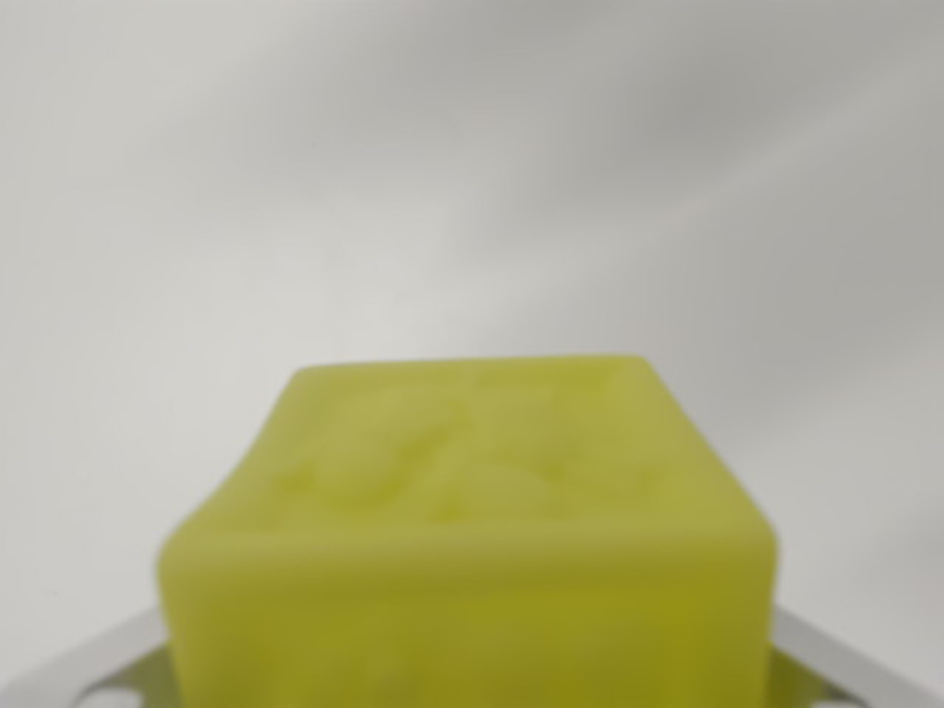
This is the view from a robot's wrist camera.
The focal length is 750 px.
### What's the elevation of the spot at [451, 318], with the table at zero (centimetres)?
It's 0.0 centimeters up.

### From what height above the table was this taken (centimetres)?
The camera is at 30.2 centimeters.

